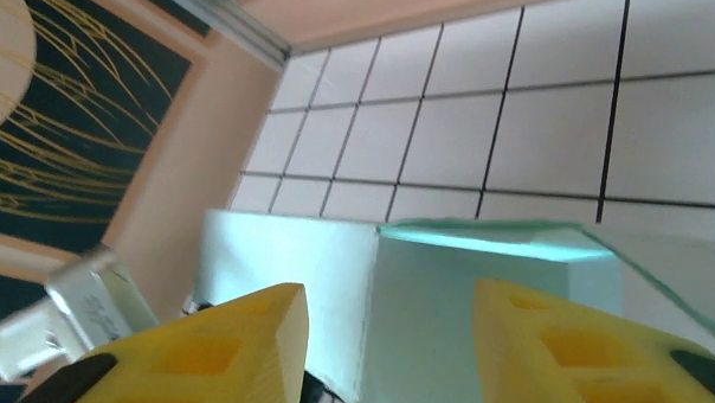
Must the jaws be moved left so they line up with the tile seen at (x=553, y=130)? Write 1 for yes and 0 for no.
0

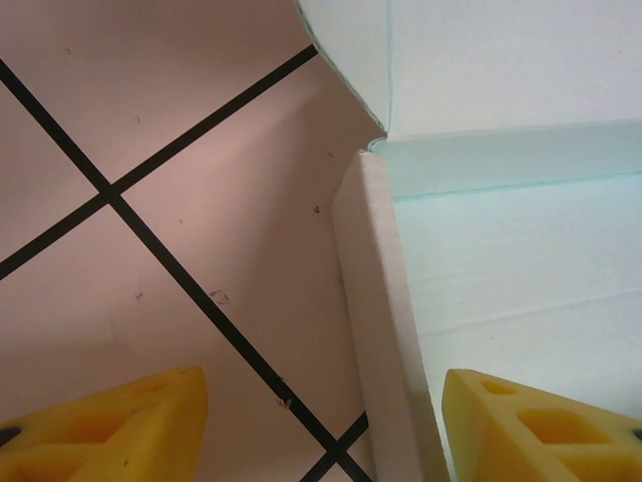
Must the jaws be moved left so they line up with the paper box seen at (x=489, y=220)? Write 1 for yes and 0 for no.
0

